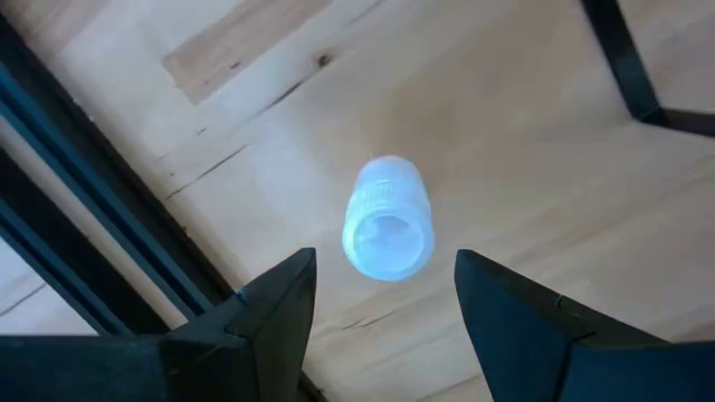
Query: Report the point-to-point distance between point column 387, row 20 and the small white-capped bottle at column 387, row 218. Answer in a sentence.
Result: As the crow flies, point column 387, row 20 to the small white-capped bottle at column 387, row 218 is 0.089 metres.
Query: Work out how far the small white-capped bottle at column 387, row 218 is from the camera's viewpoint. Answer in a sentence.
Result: Seen from the camera, the small white-capped bottle at column 387, row 218 lies at a depth of 0.123 metres.
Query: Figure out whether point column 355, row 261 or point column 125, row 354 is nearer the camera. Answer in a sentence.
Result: Out of point column 125, row 354 and point column 355, row 261, closest to the camera is point column 125, row 354.
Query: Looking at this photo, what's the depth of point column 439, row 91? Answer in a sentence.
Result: Measured from the camera, point column 439, row 91 is 0.162 metres away.
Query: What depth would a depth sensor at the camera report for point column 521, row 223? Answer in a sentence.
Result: The photo places point column 521, row 223 at a depth of 0.181 metres.
